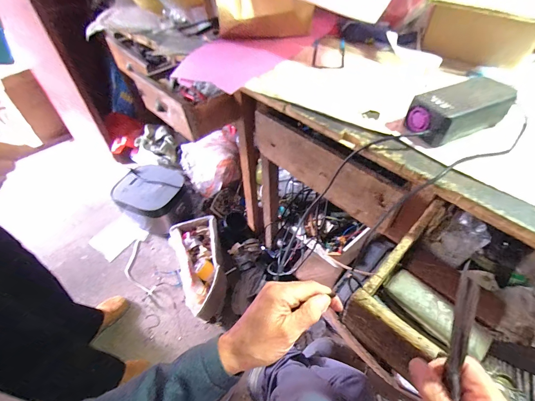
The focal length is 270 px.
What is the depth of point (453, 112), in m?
0.435
